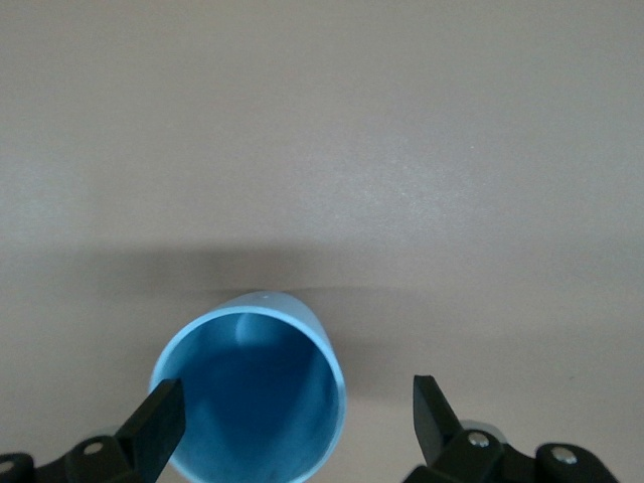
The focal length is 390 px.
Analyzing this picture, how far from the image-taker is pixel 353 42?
23.9 cm

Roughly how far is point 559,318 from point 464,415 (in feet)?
0.290

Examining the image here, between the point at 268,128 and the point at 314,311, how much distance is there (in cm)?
11.9

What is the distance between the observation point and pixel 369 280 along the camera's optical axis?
0.248m

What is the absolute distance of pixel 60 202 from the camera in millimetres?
242

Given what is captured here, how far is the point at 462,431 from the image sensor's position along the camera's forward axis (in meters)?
0.111

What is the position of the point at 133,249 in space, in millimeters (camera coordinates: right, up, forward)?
(-121, -4, 245)

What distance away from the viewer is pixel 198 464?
0.157m

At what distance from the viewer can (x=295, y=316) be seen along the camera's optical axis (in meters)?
0.169

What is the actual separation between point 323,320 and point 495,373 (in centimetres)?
11.8

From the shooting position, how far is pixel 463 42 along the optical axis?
0.786ft

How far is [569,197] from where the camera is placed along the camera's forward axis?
0.246 meters

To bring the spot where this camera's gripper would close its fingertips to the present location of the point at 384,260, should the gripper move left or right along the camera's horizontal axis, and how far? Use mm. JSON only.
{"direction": "right", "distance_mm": 49}

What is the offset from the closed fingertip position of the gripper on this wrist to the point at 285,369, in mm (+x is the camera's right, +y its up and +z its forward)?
(-14, -21, 84)

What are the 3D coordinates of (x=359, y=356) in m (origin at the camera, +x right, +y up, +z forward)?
(0.023, -0.073, 0.250)

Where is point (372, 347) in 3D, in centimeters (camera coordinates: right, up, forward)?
(3.1, -6.7, 25.0)

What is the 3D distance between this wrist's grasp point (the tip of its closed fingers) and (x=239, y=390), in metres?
0.073

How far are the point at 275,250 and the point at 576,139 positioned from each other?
7.98 inches

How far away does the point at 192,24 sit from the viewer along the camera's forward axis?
0.237 m

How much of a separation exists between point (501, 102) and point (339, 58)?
105mm

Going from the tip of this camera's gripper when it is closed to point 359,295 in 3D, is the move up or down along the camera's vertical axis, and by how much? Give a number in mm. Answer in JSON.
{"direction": "up", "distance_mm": 27}

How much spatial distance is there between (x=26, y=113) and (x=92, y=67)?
0.161 ft
